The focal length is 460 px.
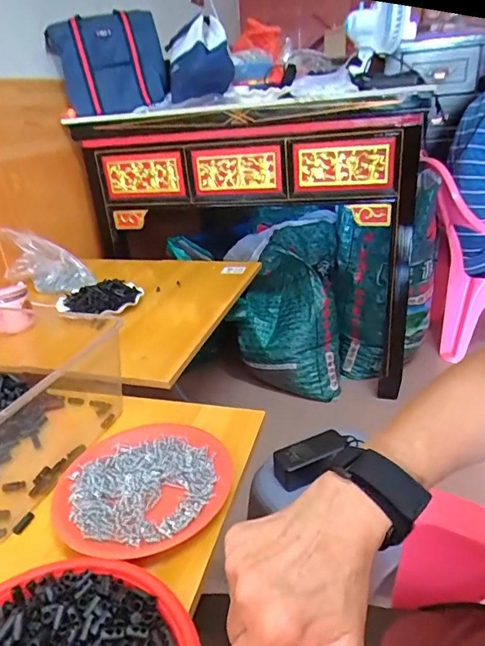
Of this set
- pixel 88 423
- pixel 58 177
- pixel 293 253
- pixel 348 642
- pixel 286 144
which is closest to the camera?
pixel 348 642

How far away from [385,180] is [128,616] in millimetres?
1103

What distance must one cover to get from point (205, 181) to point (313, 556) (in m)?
1.189

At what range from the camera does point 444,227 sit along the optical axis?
4.991 ft

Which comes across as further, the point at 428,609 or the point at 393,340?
the point at 393,340

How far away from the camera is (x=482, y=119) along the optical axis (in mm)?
1424

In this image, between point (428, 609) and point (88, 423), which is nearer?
point (428, 609)

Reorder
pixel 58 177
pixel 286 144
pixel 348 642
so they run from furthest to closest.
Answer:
pixel 58 177, pixel 286 144, pixel 348 642

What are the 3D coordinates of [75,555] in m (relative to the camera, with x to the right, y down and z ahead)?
(-0.160, 0.223, 0.438)

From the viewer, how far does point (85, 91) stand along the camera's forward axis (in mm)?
1280

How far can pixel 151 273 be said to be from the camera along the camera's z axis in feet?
4.479

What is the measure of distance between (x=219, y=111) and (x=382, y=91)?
40.0cm

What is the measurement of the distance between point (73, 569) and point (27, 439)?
0.257 metres

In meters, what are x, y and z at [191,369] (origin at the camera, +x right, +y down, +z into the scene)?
(-0.191, 0.175, 1.708)

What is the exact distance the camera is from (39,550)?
474mm

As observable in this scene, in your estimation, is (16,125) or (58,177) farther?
(58,177)

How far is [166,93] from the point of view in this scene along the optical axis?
1368 mm

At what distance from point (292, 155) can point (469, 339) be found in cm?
96.6

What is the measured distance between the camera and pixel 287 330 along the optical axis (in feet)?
4.911

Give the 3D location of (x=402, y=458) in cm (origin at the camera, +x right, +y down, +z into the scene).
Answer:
(10.4, 8.8, 29.9)

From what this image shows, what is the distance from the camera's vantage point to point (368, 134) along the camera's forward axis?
1127mm

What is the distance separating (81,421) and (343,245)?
1.098m

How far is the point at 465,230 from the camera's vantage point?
4.825 feet
